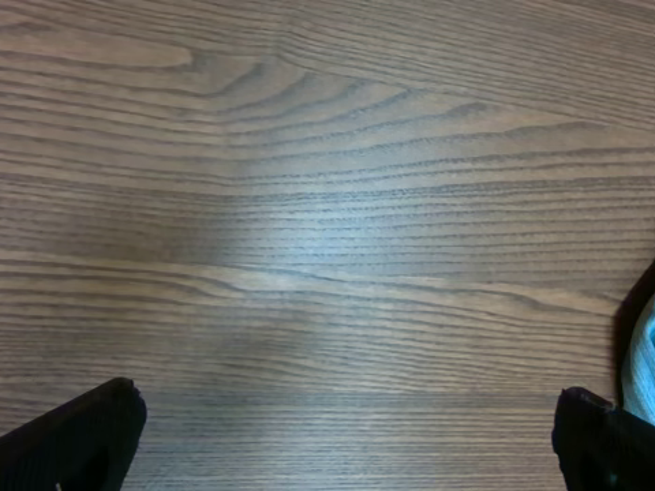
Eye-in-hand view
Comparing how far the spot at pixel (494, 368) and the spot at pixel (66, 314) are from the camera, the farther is the spot at pixel (494, 368).
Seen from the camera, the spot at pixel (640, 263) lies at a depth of 31.0 centimeters.
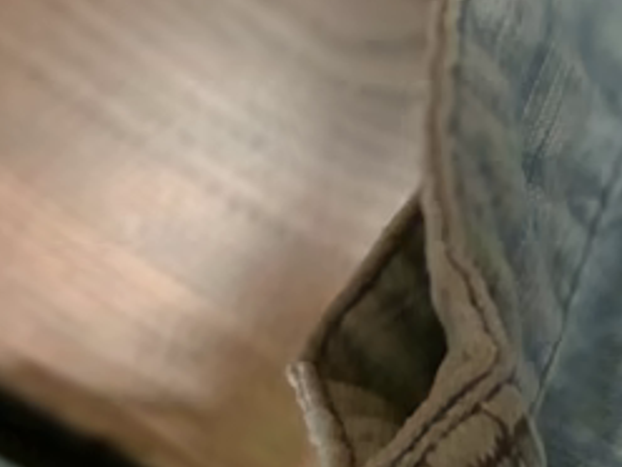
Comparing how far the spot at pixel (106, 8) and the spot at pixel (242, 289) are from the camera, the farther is the spot at pixel (242, 289).
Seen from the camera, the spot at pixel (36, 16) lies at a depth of 23.2 centimeters.
